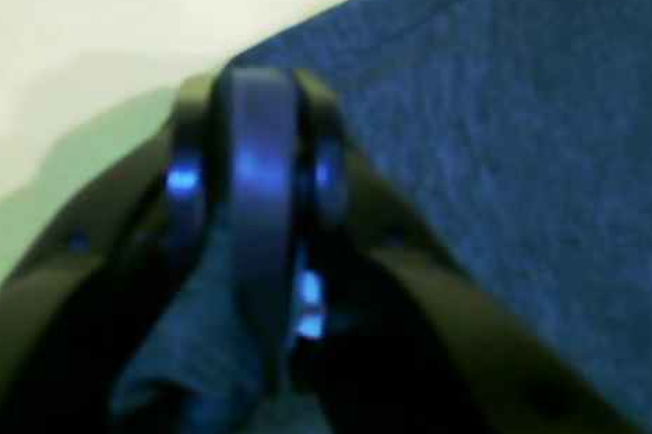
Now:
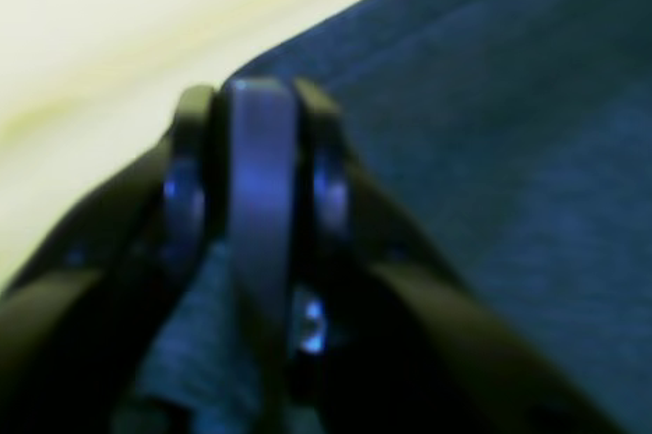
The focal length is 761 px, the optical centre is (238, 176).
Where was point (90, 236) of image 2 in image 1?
on the gripper
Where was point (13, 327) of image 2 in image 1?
on the gripper
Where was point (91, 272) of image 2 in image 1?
on the gripper
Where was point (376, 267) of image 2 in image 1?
on the gripper
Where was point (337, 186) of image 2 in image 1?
on the gripper
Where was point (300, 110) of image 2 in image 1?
on the gripper
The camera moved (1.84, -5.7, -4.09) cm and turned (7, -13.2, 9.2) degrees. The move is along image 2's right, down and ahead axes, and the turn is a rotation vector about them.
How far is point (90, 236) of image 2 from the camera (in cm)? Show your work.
Match in image 1: it moves with the camera, so can't triangulate
Estimated depth ≈ 9.3 cm
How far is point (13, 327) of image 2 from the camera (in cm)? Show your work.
Match in image 1: it moves with the camera, so can't triangulate
Estimated depth ≈ 7.7 cm
